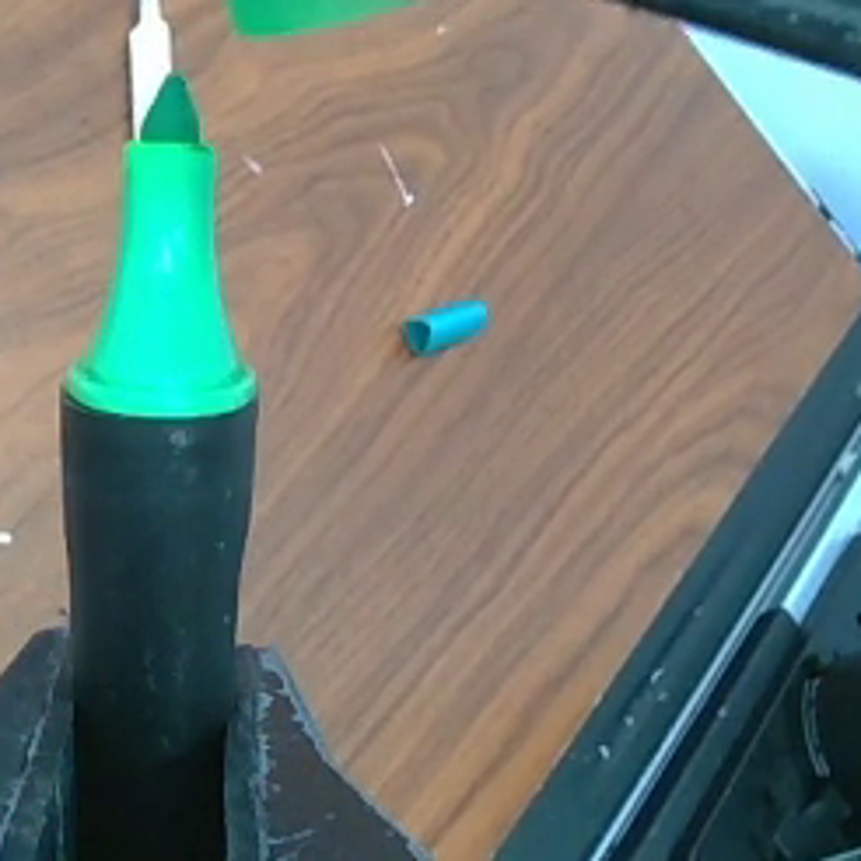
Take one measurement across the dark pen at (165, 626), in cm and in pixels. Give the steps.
Real span ≈ 1.4 cm
Edge pixels: (71, 626), (236, 626)
Span in pixels = 236 - 71 = 165 px
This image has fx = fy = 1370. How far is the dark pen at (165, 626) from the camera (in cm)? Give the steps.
Depth = focal length · real span / span in pixels = 1370 · 1.4 / 165 = 11.6 cm
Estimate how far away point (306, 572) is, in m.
0.40
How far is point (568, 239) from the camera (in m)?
0.52
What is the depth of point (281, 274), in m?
0.44
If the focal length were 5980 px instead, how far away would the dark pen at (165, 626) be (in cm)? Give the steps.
Depth = focal length · real span / span in pixels = 5980 · 1.4 / 165 = 50.7 cm
